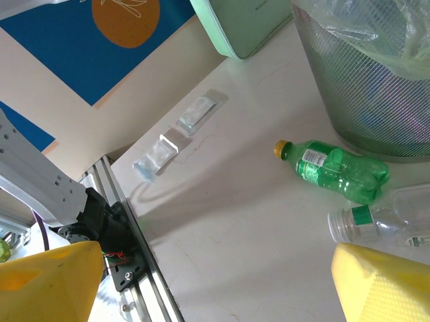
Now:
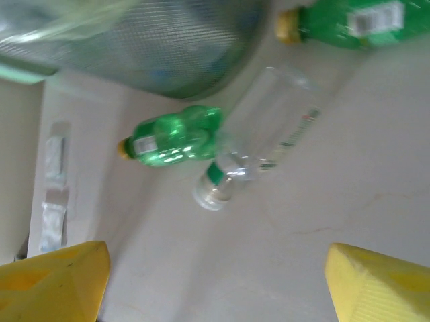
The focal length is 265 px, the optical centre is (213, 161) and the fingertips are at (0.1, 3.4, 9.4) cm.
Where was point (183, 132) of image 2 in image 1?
[358, 171]
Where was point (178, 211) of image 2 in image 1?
[288, 219]
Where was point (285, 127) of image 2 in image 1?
out of view
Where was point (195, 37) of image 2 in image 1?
out of view
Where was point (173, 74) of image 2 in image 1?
[377, 127]
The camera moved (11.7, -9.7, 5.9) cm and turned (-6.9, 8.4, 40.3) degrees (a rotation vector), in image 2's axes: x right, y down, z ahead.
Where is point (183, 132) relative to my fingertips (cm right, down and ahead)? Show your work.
In image 1: (358, 171)
Lens distortion: small
Without the rotation = (358, 171) rotated by (6.9, -8.4, -40.3) degrees = (280, 62)
Disparity in x = 280 - 183 = 97 px
Pixels from centre = 280 - 213 = 67 px
Depth = (focal length * move right - pixels from centre * move ahead) / disparity = (265 * 11.7 - 67 * 5.9) / 97 = (3100.5 - 395.3) / 97 = 2705.2 / 97 = 27.9 cm
Right of the camera = (x - centre x) * depth / focal length = (183 - 213) * 27.9 / 265 = -3.2 cm
Down from the camera = (y - centre y) * depth / focal length = (132 - 161) * 27.9 / 265 = -3.1 cm
From the fingertips = (right, down, depth) - fingertips = (-3.2, -3.1, 27.9) - (0.1, 3.4, 9.4) = (-3.3, -6.5, 18.5) cm
Between the fingers? no
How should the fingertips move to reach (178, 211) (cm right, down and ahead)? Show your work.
In image 1: (288, 219)
Lens distortion: small
Without the rotation = (288, 219) rotated by (6.9, -8.4, -40.3) degrees = (258, 141)
Disparity in x = 258 - 178 = 80 px
Pixels from centre = 258 - 213 = 45 px
Depth = (focal length * move right - pixels from centre * move ahead) / disparity = (265 * 11.7 - 45 * 5.9) / 80 = (3100.5 - 265.5) / 80 = 2835 / 80 = 35.4 cm
Right of the camera = (x - centre x) * depth / focal length = (178 - 213) * 35.4 / 265 = -4.7 cm
Down from the camera = (y - centre y) * depth / focal length = (211 - 161) * 35.4 / 265 = 6.7 cm
From the fingertips = (right, down, depth) - fingertips = (-4.7, 6.7, 35.4) - (0.1, 3.4, 9.4) = (-4.8, 3.3, 26.0) cm
Between the fingers? no
